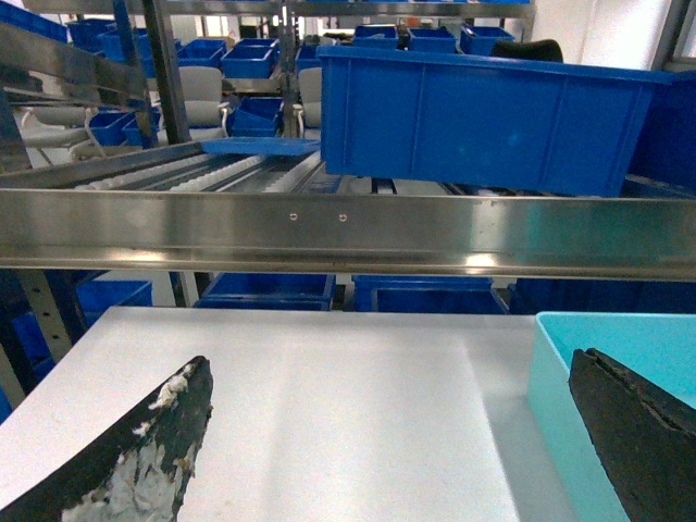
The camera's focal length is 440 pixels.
**Question:** From this vantage point, how far off is the spot at pixel column 129, row 450? (Unit: inches)
**Answer:** 2.7 inches

**Question:** How much distance lies between the spot at pixel column 291, row 423 and the spot at pixel column 313, row 370, point to point? (Unit: inches)
**Answer:** 3.3 inches

**Question:** The spot at pixel column 450, row 424 vs the spot at pixel column 322, row 135, which is nearer the lens?
**Answer:** the spot at pixel column 450, row 424

